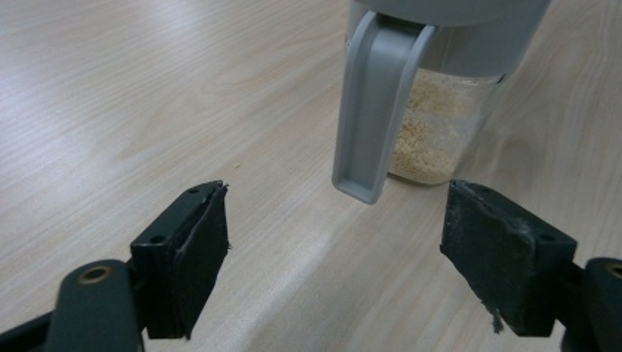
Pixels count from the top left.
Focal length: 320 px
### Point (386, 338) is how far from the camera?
125 millimetres

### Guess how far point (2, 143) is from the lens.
199 millimetres

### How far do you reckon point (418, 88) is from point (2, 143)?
249 millimetres

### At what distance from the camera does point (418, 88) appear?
133 millimetres

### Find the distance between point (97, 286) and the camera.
60 millimetres

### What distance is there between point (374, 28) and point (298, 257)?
101 millimetres

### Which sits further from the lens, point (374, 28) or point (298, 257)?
Point (298, 257)

